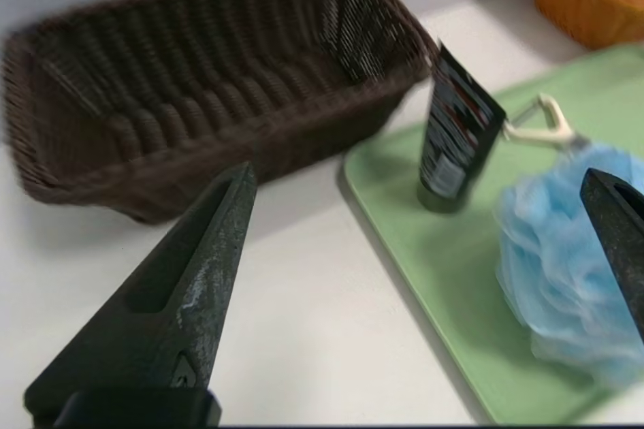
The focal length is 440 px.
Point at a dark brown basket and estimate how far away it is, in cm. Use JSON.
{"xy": [256, 64], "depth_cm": 44.8}
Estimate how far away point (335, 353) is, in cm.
30.0
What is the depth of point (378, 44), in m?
0.40
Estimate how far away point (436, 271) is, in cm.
33.3
